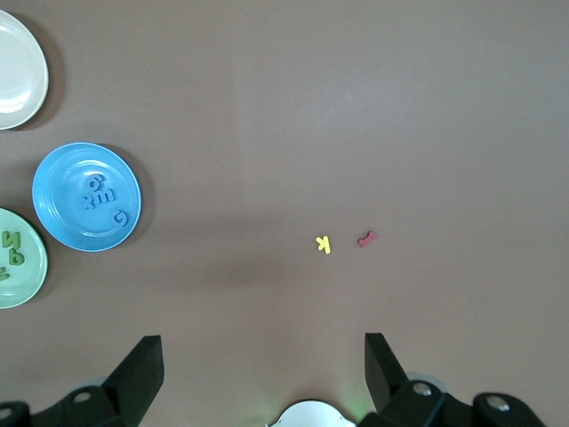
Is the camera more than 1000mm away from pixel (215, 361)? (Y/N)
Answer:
N
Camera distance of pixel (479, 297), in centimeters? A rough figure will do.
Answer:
approx. 66cm
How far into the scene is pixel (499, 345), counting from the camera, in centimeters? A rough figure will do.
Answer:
approx. 68cm
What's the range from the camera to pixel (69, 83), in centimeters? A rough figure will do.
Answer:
approx. 61cm
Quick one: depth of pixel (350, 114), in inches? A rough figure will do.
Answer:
approx. 24in
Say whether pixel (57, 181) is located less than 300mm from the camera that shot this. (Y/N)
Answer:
N
